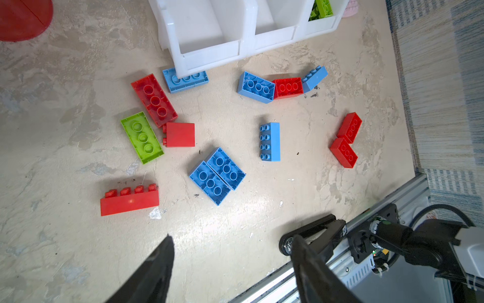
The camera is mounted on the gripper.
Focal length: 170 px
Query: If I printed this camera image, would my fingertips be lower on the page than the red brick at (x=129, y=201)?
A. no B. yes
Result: B
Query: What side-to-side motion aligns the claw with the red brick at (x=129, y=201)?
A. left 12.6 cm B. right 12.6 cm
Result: A
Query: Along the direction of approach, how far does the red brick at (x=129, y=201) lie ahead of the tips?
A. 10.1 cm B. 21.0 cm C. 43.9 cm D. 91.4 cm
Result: A
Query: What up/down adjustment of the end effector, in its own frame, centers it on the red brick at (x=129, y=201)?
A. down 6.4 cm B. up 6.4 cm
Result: A
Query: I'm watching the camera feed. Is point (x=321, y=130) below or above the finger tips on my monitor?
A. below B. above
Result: B
